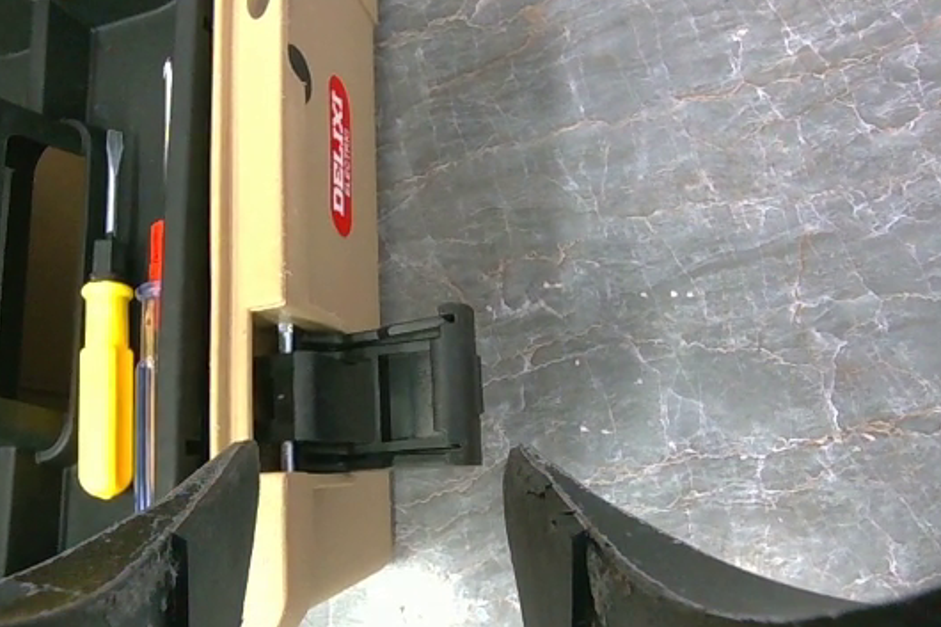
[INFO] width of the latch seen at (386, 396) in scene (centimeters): 4.7
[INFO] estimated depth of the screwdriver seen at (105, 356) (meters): 0.263
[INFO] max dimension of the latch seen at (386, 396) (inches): 2.8
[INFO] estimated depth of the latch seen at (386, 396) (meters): 0.242
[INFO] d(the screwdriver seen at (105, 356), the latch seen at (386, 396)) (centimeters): 11.0
